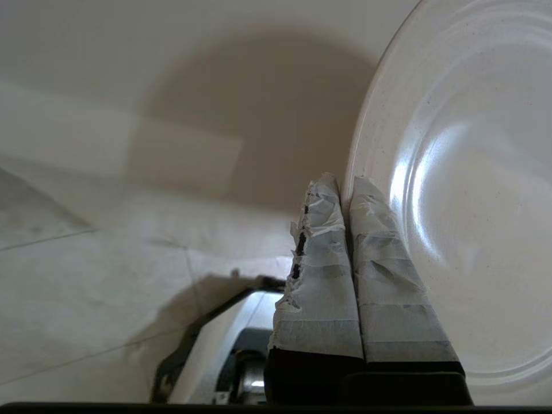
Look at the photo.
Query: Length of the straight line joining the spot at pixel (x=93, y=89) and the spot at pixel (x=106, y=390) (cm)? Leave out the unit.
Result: 106.7
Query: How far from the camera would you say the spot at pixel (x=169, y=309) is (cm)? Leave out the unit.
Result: 109.5
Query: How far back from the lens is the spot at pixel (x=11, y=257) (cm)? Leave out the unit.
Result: 99.7
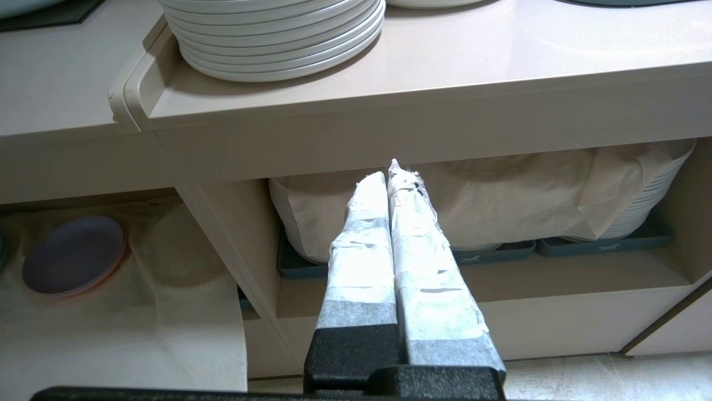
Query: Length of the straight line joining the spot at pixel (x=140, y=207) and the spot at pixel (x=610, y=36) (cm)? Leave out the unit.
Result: 95.7
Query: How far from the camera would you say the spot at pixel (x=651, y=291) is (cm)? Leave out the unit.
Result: 75.4
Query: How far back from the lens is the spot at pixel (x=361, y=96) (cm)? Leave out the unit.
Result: 35.0
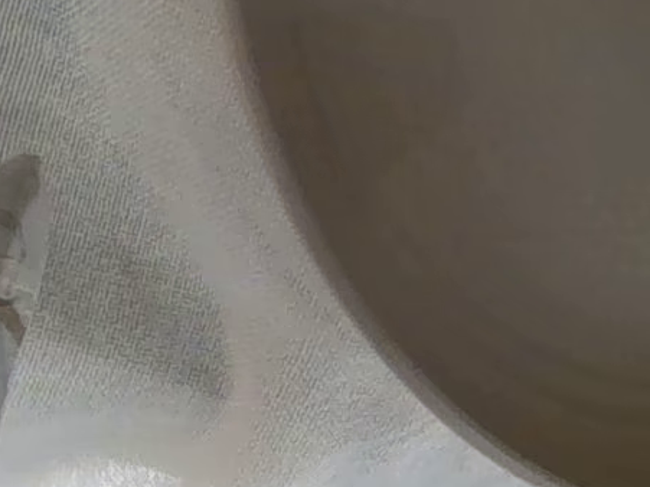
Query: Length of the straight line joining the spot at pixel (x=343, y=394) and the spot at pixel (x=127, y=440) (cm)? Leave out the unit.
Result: 4.6
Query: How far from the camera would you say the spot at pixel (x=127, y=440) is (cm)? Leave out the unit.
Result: 19.0
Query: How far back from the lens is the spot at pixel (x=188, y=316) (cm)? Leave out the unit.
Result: 17.2
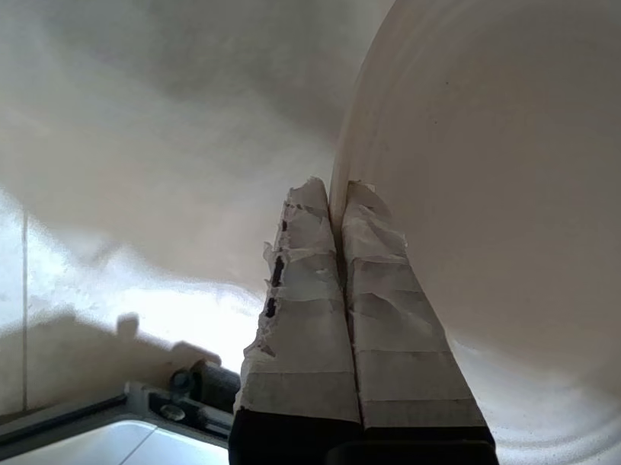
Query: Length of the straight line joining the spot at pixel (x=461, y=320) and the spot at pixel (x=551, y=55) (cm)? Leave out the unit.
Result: 9.5
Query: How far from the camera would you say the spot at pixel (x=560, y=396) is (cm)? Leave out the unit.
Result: 18.4
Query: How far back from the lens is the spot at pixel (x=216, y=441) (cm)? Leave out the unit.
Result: 43.1
